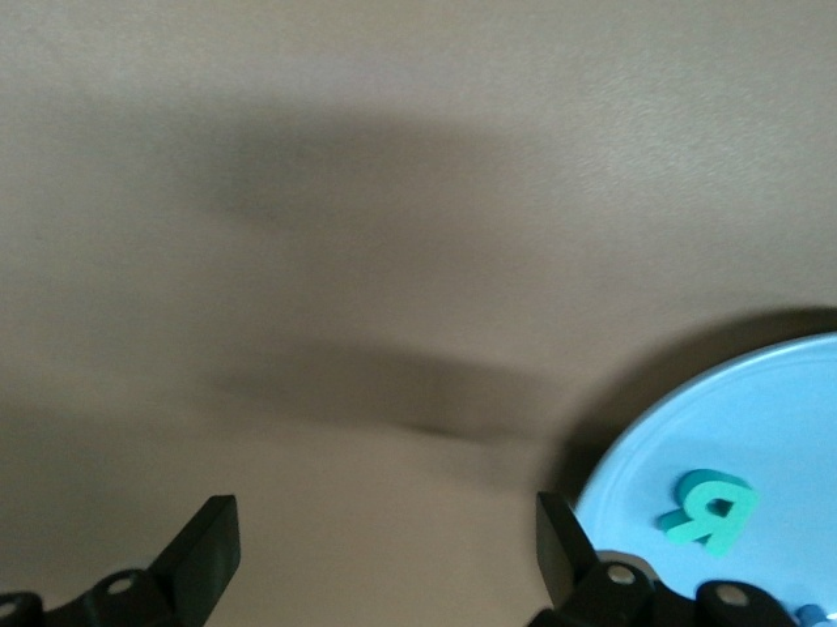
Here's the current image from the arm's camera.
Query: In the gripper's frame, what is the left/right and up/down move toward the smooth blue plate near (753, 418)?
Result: right by 13.8 cm, then up by 1.7 cm
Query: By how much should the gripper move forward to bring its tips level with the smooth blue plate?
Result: 2.9 cm
